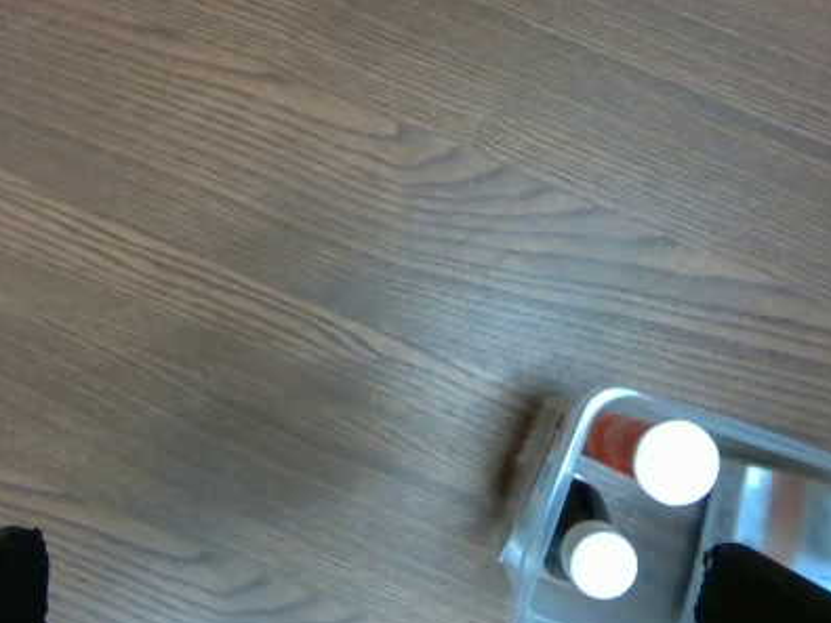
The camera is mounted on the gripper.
Would a person facing the camera need to reach to their left to get the white cap at pixel (674,451)?
=> yes
To protect a centred gripper from the white cap at pixel (674,451), on which side should a bumper pad go, right or left?
=> right
